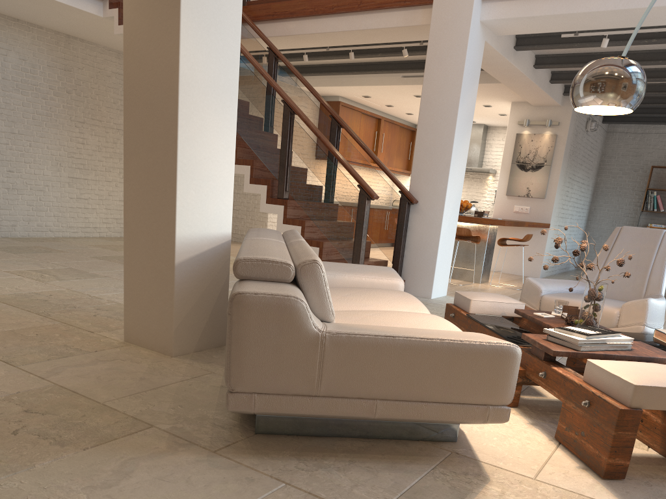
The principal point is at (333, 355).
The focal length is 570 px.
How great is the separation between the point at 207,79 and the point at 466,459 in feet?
7.86

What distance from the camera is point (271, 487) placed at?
197 centimetres

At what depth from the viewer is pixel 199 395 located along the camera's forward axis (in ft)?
9.07

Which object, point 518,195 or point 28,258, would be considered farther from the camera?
point 518,195

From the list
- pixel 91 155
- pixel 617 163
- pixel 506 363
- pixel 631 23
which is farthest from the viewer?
pixel 617 163

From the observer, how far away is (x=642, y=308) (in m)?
3.89

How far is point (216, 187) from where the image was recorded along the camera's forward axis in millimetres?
3305

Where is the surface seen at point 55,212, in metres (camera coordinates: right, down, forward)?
(-4.18, -2.16, 8.55)

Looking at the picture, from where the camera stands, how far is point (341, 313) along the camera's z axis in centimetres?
297

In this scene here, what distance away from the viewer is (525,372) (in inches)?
117

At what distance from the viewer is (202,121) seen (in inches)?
122

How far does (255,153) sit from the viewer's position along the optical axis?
21.3 feet

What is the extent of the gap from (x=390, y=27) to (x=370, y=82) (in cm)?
314

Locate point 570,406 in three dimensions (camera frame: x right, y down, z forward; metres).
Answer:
(1.06, 0.23, 2.54)

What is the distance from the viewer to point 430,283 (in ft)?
20.8

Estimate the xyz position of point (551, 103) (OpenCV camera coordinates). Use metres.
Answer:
(3.45, -3.96, 8.93)

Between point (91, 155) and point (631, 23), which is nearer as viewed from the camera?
point (631, 23)

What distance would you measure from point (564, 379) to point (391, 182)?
12.0 meters

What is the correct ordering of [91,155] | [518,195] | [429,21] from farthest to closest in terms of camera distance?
[518,195]
[91,155]
[429,21]

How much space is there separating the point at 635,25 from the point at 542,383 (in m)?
4.64

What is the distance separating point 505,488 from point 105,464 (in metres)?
1.46

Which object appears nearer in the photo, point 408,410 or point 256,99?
point 408,410

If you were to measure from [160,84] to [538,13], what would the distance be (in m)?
4.24
